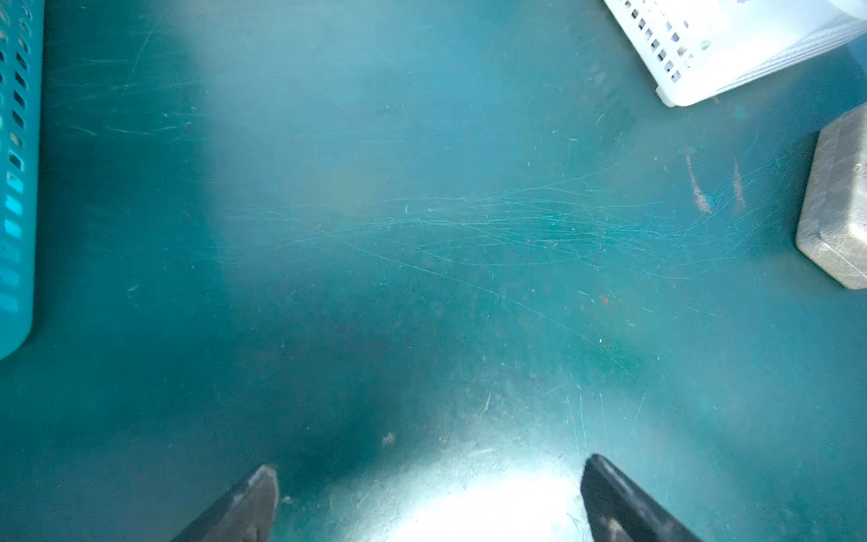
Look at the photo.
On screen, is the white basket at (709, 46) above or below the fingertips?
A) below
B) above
B
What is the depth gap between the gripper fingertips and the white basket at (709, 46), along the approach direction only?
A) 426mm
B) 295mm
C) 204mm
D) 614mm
C
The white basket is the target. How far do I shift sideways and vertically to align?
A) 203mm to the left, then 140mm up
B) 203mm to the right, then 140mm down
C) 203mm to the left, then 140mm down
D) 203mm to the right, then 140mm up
D
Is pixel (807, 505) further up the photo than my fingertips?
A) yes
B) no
B
